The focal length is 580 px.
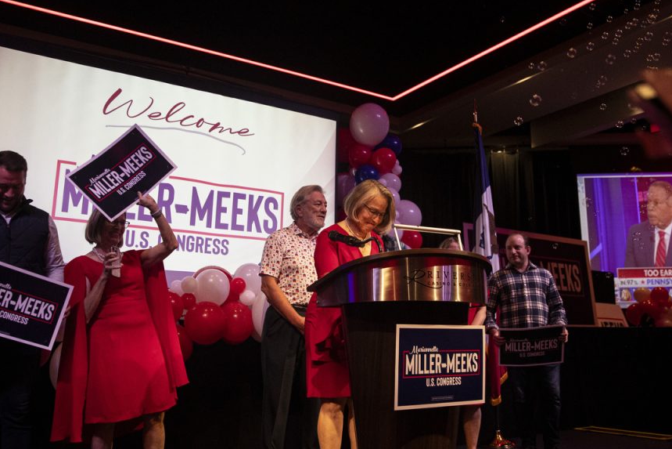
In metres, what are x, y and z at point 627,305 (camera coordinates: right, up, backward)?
(4.64, -1.28, -9.31)

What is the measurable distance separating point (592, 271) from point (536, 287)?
11.9ft

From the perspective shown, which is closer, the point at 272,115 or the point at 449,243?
the point at 449,243

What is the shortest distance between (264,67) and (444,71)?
86.6 inches

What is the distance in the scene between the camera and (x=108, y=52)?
6197mm

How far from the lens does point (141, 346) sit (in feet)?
9.19

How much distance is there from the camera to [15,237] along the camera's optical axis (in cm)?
270

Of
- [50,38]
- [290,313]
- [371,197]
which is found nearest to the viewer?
[371,197]

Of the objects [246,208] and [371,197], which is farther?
[246,208]

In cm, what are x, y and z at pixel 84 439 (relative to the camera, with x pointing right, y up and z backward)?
(-121, -103, -278)

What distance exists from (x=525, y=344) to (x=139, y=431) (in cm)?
273

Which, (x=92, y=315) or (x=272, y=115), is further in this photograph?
(x=272, y=115)

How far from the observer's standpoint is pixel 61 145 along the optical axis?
488 centimetres

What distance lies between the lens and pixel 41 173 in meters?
4.78

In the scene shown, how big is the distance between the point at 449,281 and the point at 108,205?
1686 mm

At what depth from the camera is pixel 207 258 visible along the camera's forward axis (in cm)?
531

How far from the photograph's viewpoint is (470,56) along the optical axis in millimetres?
6792

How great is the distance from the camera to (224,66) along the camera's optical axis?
669cm

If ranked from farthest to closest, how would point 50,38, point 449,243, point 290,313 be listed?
point 50,38, point 449,243, point 290,313

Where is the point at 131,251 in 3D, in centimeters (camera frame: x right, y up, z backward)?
(-104, -14, -297)

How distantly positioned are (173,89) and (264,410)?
3331mm

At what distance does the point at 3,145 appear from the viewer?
4.66 m

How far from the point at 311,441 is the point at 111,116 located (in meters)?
3.32
